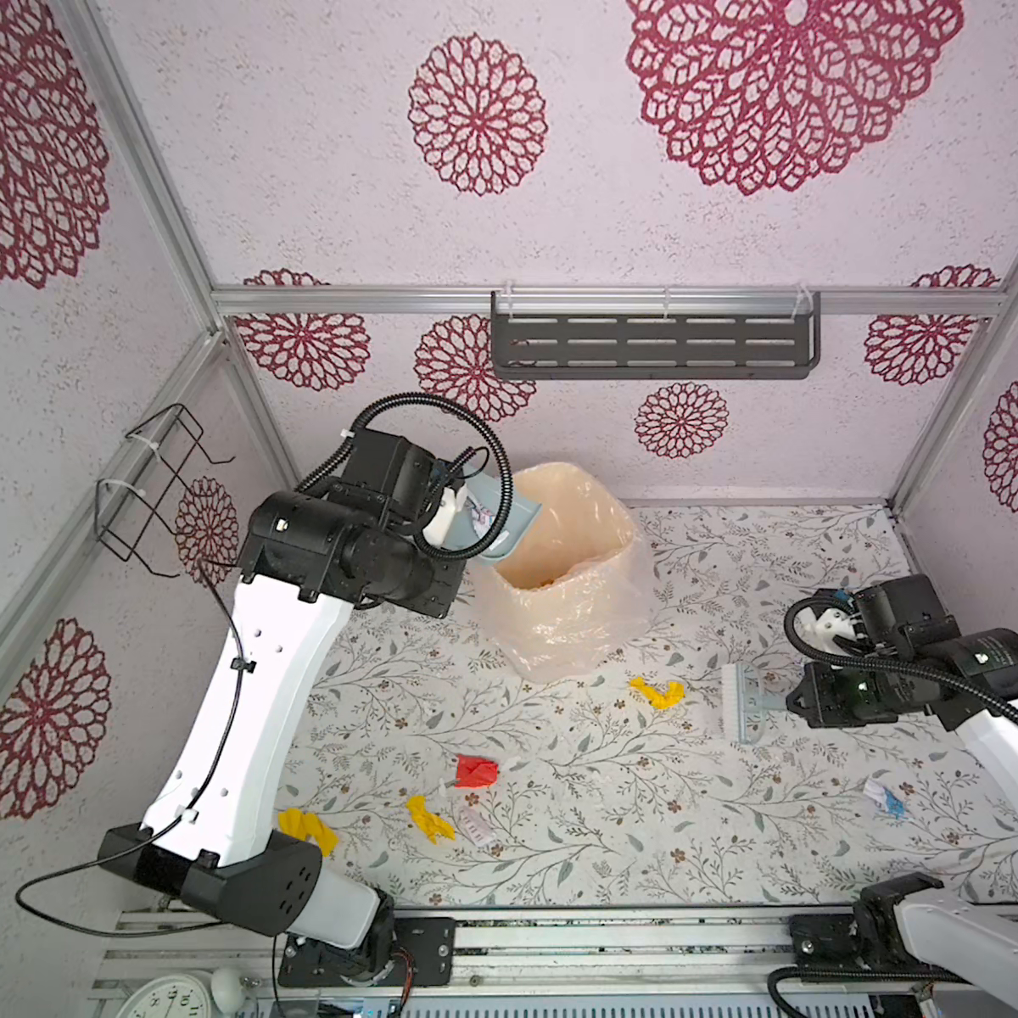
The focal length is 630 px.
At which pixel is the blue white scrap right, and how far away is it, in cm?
(880, 793), 87.3 cm
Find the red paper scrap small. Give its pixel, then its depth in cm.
(469, 771), 89.1 cm
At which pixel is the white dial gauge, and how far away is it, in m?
(177, 994), 0.694 m
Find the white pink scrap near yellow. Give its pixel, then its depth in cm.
(475, 824), 85.2 cm
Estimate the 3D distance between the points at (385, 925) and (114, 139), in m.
0.96
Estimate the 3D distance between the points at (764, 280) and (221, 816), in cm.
94.5
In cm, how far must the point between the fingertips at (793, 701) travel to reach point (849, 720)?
10.4
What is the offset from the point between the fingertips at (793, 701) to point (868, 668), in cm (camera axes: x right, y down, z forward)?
2.8, -6.2, -13.1
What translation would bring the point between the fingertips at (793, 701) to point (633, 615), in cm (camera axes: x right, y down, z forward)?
-18.1, -9.5, 9.0
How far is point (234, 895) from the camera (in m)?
0.39
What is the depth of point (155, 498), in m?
0.78
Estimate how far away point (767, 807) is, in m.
0.88
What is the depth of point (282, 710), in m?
0.42
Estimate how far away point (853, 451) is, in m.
1.21
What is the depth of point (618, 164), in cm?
81.4
